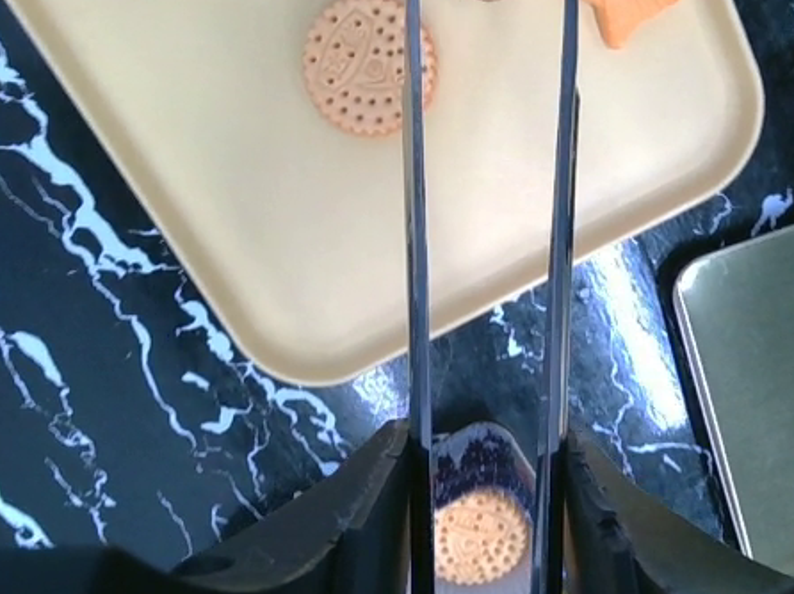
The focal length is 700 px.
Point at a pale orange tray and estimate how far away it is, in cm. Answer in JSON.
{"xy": [276, 208], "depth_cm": 26.7}
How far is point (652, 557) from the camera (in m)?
0.078
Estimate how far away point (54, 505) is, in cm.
30.6
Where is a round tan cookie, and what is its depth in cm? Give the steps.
Location: (356, 41)
Endpoints: (303, 64), (403, 64)
Size in the image = 403 - 303 = 100 px
Real size ~ 3.5 cm
Depth = focal length * real size / size in the image = 700 * 3.5 / 100 = 24.5 cm
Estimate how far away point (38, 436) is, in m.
0.296
